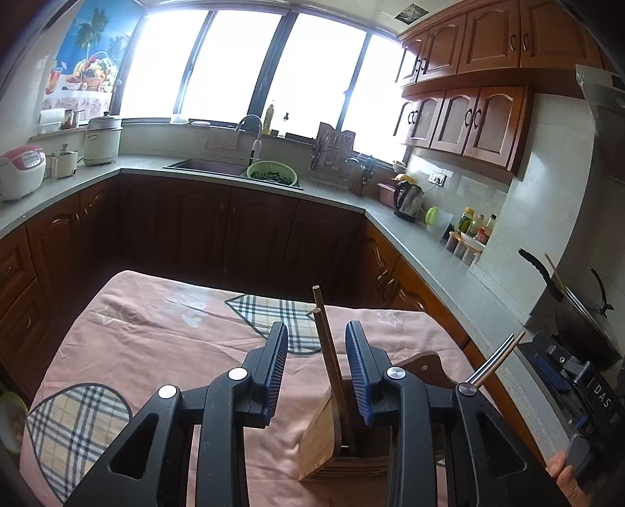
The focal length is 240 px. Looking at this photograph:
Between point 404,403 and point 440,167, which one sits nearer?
point 404,403

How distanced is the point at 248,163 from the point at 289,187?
55.7 centimetres

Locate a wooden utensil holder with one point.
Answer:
[326,440]

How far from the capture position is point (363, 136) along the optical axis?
174.5 centimetres

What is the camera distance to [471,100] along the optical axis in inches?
33.41

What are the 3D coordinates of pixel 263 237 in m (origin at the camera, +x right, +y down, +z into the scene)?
(-0.291, -0.165, 1.315)

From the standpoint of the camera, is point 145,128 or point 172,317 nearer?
point 172,317

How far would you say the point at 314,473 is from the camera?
167 mm

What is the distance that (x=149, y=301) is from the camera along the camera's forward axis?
362 mm

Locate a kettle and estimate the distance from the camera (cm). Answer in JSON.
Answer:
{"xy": [408, 197], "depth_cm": 143.2}

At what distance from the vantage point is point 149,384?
23.6 centimetres

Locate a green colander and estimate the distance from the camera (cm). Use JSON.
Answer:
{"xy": [272, 173], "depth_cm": 144.9}

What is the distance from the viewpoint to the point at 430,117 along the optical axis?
1226 mm

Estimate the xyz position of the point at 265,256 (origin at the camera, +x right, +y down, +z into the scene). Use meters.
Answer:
(-0.290, -0.063, 1.368)

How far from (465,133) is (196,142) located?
1.776m

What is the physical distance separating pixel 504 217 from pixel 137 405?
1224 millimetres

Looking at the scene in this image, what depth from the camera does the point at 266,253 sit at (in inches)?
53.58

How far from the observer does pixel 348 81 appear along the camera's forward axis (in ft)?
4.877

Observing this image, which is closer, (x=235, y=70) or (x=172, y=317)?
(x=172, y=317)

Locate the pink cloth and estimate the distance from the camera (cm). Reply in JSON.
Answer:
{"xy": [164, 343], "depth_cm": 30.2}

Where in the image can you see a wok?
(582, 323)

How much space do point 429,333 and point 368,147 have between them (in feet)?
5.664
